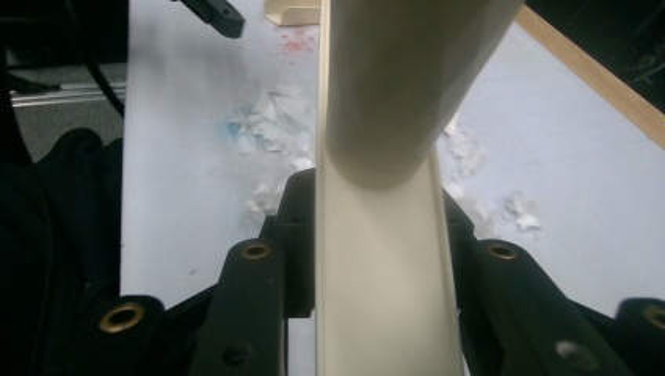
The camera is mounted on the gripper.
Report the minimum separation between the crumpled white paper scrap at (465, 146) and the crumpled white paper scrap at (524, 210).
35 mm
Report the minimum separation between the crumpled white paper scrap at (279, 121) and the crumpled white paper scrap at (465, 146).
124 mm
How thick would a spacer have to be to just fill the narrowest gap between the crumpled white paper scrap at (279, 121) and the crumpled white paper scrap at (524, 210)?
169 mm
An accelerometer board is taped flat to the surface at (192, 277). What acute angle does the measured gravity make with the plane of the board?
90°
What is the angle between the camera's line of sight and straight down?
37°
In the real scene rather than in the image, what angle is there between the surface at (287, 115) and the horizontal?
1°
